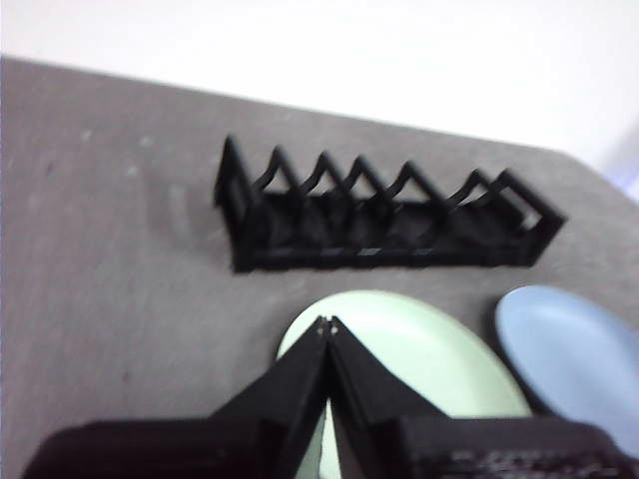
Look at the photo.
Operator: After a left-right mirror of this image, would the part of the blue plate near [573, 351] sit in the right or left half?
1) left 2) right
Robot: 1
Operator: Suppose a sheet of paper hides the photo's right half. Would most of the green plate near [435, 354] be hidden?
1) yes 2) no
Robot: 1
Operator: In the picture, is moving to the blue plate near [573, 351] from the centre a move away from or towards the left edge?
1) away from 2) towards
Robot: 1
